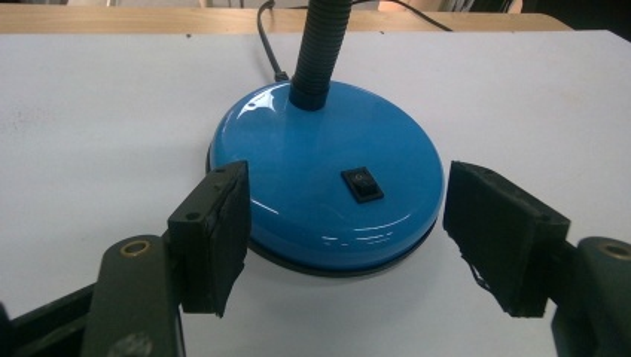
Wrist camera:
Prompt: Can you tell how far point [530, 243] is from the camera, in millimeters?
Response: 72 mm, roughly.

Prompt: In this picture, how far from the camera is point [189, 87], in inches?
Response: Roughly 9.5 in from the viewpoint.

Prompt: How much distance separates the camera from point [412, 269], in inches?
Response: It's roughly 6.6 in from the lens.

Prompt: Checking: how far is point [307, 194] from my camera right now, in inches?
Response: It's about 6.3 in away.

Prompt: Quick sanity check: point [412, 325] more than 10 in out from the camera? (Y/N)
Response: N

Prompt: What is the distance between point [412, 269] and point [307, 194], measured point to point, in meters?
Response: They're about 0.069 m apart.

